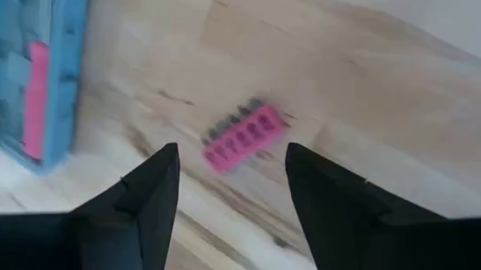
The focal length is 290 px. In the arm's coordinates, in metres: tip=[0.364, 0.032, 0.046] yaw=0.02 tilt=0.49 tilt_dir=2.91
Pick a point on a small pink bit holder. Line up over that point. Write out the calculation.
Small pink bit holder: pixel (242, 136)
Going straight down, the gripper lands at: (276, 127)
Error right in the picture ≈ -0.019 m
Error up in the picture ≈ -0.008 m
Picture right, in the arm's axes = (cos(yaw), sin(yaw)) = (cos(0.02), sin(0.02)) = (1.000, 0.020)
Picture up, in the arm's axes = (-sin(yaw), cos(yaw)) = (-0.020, 1.000)
Move = error right · picture right + error up · picture up = -0.019 · (1.000, 0.020) + (-0.008) · (-0.020, 1.000) = (-0.019, -0.008) m
Goal = tip + move = (0.364, 0.032) + (-0.019, -0.008) = (0.345, 0.024) m
Length of the move = √((-0.019)² + (-0.008)²) = 0.021 m
Already lined up (within 0.02 m)? 0.021 ≥ 0.02, so no
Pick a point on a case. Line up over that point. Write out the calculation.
Case: pixel (64, 58)
Going straight down, the gripper lands at: (276, 127)
Error right in the picture ≈ -0.145 m
Error up in the picture ≈ 0.034 m
Picture right, in the arm's axes = (cos(yaw), sin(yaw)) = (cos(0.02), sin(0.02)) = (1.000, 0.020)
Picture up, in the arm's axes = (-sin(yaw), cos(yaw)) = (-0.020, 1.000)
Move = error right · picture right + error up · picture up = -0.145 · (1.000, 0.020) + 0.034 · (-0.020, 1.000) = (-0.146, 0.031) m
Goal = tip + move = (0.364, 0.032) + (-0.146, 0.031) = (0.218, 0.063) m
Length of the move = √((-0.146)² + 0.031²) = 0.149 m
Already lined up (within 0.02 m)? 0.149 ≥ 0.02, so no
